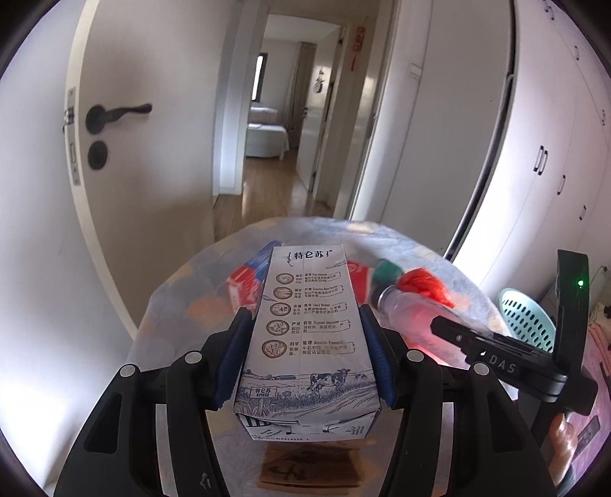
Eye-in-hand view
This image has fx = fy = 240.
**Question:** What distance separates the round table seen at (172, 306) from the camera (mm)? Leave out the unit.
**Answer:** 255

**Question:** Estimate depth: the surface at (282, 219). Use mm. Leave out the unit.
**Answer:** 455

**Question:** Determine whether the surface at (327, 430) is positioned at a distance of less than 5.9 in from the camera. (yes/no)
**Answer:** Yes

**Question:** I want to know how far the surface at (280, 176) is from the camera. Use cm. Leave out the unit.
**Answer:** 300.0

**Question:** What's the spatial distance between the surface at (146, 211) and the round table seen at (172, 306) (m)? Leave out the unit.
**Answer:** 0.375

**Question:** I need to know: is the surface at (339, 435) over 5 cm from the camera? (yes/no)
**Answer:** Yes

